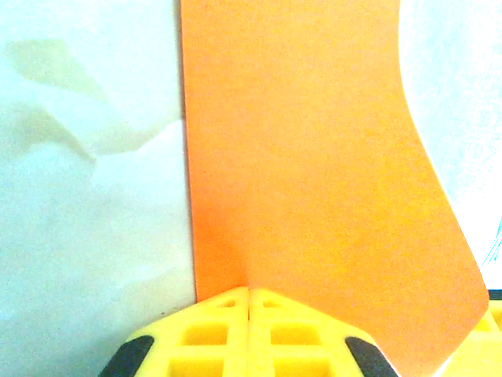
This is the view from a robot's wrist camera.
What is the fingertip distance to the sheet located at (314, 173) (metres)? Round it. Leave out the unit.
0.05
